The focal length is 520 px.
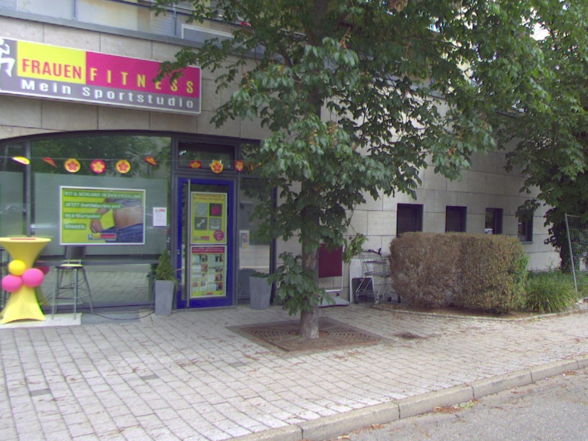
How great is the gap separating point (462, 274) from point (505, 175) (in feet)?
16.6

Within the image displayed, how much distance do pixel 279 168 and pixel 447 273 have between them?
16.2 ft

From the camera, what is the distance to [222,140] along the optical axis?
9254 mm

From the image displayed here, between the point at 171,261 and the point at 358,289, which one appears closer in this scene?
the point at 171,261

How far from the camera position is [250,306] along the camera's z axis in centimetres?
917

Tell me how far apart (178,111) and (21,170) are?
2420 millimetres

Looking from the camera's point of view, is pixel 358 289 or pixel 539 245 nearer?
pixel 358 289

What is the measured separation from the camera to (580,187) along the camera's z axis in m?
10.7

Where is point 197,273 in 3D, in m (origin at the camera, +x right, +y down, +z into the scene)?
(-1.64, 0.89, 9.17)

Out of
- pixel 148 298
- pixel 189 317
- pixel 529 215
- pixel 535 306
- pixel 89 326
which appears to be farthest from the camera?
pixel 529 215

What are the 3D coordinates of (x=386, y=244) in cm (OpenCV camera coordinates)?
(196, 50, 1070)

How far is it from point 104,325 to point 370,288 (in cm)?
498

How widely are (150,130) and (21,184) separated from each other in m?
2.02

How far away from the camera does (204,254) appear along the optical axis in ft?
30.2

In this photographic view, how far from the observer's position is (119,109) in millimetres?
8494

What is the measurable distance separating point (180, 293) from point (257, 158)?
3.71 meters

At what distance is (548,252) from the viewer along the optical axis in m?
14.4

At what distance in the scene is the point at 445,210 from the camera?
11631mm

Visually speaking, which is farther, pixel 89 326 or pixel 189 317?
pixel 189 317

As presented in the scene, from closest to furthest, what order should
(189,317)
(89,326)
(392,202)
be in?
(89,326)
(189,317)
(392,202)

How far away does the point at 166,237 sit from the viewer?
353 inches

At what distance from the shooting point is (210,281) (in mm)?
9274

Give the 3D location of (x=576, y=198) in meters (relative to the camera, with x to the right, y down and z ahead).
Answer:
(6.36, -0.49, 11.04)
